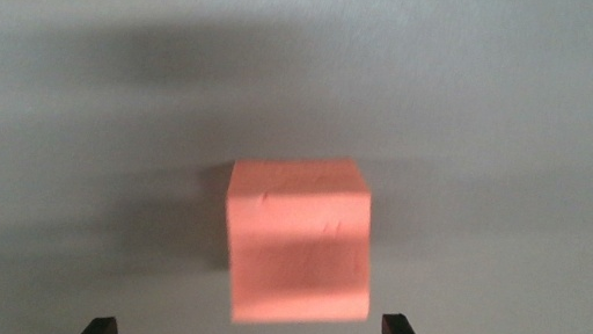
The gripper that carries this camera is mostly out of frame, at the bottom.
Input: How much should the hand move in the plane normal to the approach direction to point right at the orange block?
Output: Right 19 mm, up 20 mm.
Input: how far forward must the claw go to be level with the orange block
(A) 81 mm (B) 37 mm (C) 388 mm (D) 177 mm
Output: (B) 37 mm
